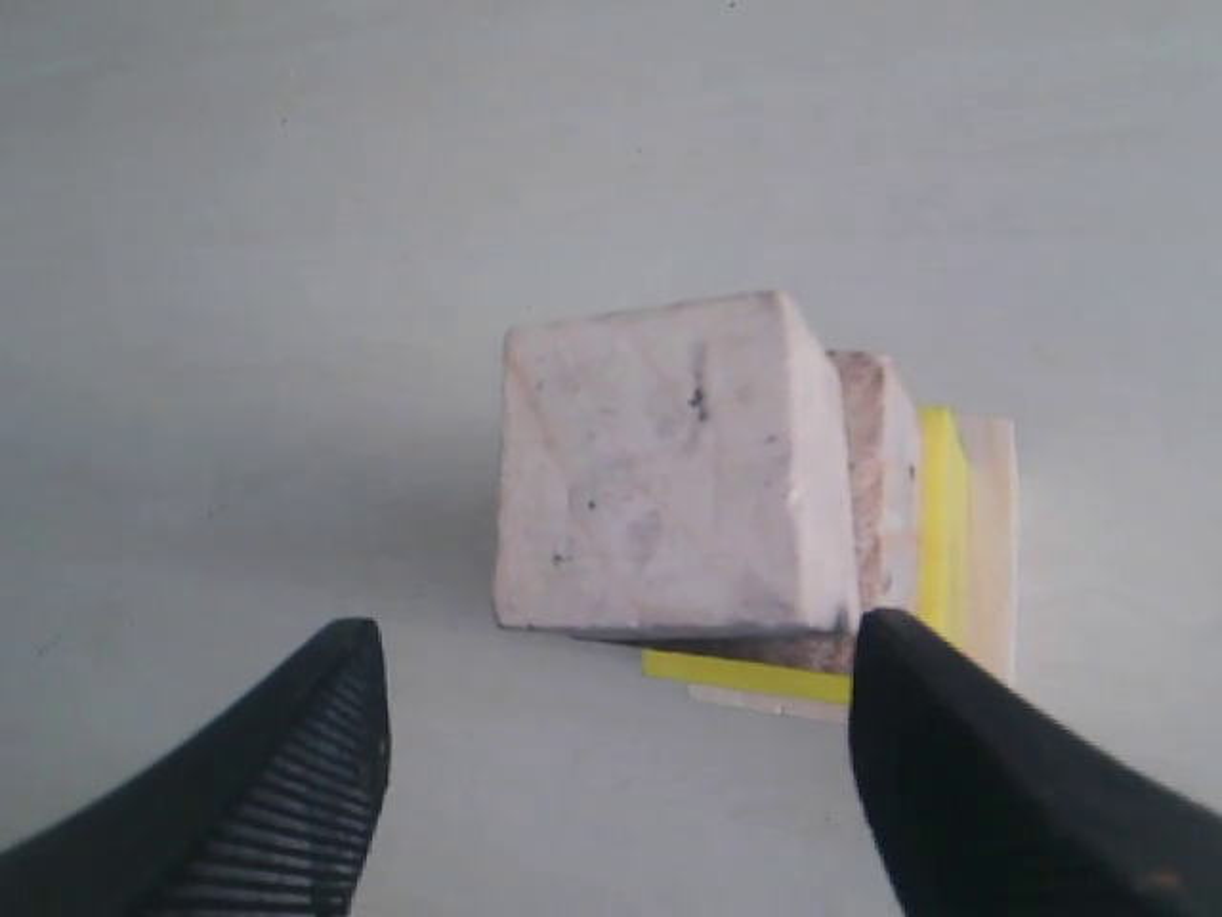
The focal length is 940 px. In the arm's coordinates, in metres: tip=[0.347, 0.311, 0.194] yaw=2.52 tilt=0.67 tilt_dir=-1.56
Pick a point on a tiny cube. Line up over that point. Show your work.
Tiny cube: pixel (659, 469)
Going straight down, the gripper lands at: (764, 650)
Gap right in the image ~ 0.008 m (as if seen from straight overhead; perspective puts the point's pixel left of the landing spot)
Gap up in the image ~ 0.027 m
Image right, in the arm's axes = (cos(yaw), sin(yaw)) = (cos(2.52), sin(2.52)) = (-0.813, 0.582)
Image up, in the arm's axes = (-sin(yaw), cos(yaw)) = (-0.582, -0.813)
Move = gap right * image right + gap up * image up = 0.008 * (-0.813, 0.582) + 0.027 * (-0.582, -0.813) = (-0.022, -0.017) m
New position = tip + move = (0.347, 0.311) + (-0.022, -0.017) = (0.325, 0.294) m
Length of the move = sqrt((-0.022)**2 + (-0.017)**2) = 0.028 m
Lined up before the move (within 0.02 m)? 0.028 >= 0.02, so no
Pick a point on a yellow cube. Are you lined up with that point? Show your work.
Yellow cube: pixel (940, 518)
Going straight down, the gripper lands at: (764, 650)
Gap right in the image ~ 0.033 m
Gap up in the image ~ 0.026 m
Image right, in the arm's axes = (cos(yaw), sin(yaw)) = (cos(2.52), sin(2.52)) = (-0.813, 0.582)
Image up, in the arm's axes = (-sin(yaw), cos(yaw)) = (-0.582, -0.813)
Move = gap right * image right + gap up * image up = 0.033 * (-0.813, 0.582) + 0.026 * (-0.582, -0.813) = (-0.042, -0.002) m
New position = tip + move = (0.347, 0.311) + (-0.042, -0.002) = (0.305, 0.309) m
Length of the move = sqrt((-0.042)**2 + (-0.002)**2) = 0.042 m
Lined up (within 0.02 m)? 0.042 >= 0.02, so no
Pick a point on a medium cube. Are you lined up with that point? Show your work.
Medium cube: pixel (883, 476)
Going straight down, the gripper lands at: (764, 650)
Gap right in the image ~ 0.029 m
Gap up in the image ~ 0.030 m
Image right, in the arm's axes = (cos(yaw), sin(yaw)) = (cos(2.52), sin(2.52)) = (-0.813, 0.582)
Image up, in the arm's axes = (-sin(yaw), cos(yaw)) = (-0.582, -0.813)
Move = gap right * image right + gap up * image up = 0.029 * (-0.813, 0.582) + 0.030 * (-0.582, -0.813) = (-0.041, -0.008) m
New position = tip + move = (0.347, 0.311) + (-0.041, -0.008) = (0.306, 0.303) m
Length of the move = sqrt((-0.041)**2 + (-0.008)**2) = 0.042 m
Lined up (within 0.02 m)? 0.042 >= 0.02, so no
